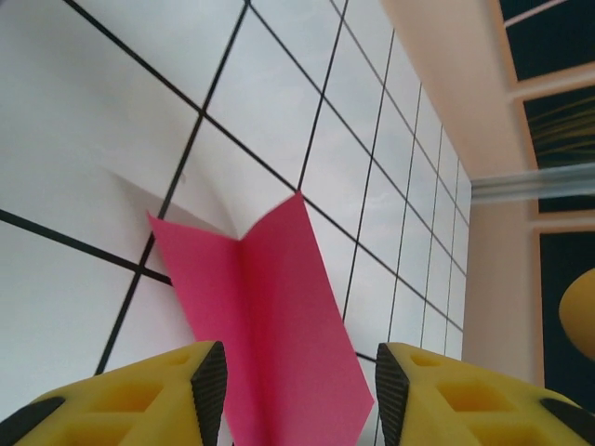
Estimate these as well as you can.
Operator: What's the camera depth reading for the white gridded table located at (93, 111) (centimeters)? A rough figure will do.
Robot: Roughly 17 cm.
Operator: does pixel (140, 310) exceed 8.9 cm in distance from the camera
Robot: Yes.
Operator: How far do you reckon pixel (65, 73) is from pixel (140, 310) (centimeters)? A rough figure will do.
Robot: Roughly 12 cm.
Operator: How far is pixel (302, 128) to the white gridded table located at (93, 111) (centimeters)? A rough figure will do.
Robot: Roughly 17 cm.
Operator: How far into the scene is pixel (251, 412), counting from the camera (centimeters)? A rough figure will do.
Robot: Roughly 21 cm.
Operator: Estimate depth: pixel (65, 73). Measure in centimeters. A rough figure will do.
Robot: Roughly 16 cm.
